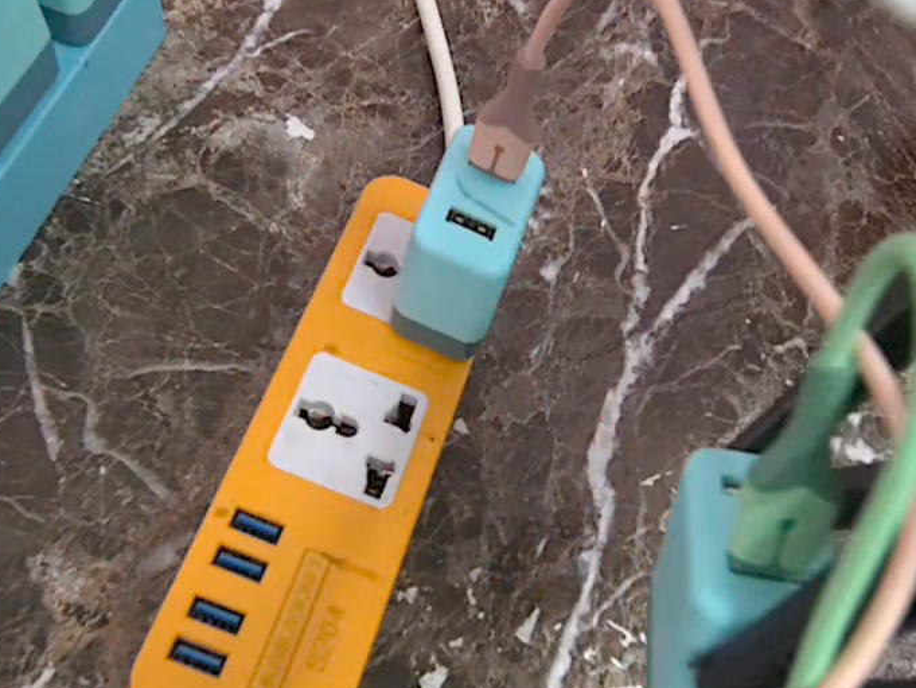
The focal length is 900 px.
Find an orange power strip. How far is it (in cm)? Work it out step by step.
Pixel: (268, 622)
Endpoints: (242, 441), (415, 517)
Apparent size = sqrt((415 - 242)**2 + (517 - 441)**2) = 189 px
Actual size ~ 4.8 cm
Distance = focal length * actual size / apparent size = 900 * 4.8 / 189 = 22.9 cm
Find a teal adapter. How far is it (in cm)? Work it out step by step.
Pixel: (474, 218)
Endpoints: (426, 346), (490, 175)
Apparent size = sqrt((490 - 426)**2 + (346 - 175)**2) = 183 px
Actual size ~ 4.7 cm
Distance = focal length * actual size / apparent size = 900 * 4.7 / 183 = 23.1 cm
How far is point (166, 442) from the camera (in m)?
0.26
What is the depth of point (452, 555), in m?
0.26
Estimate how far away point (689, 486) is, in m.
0.17
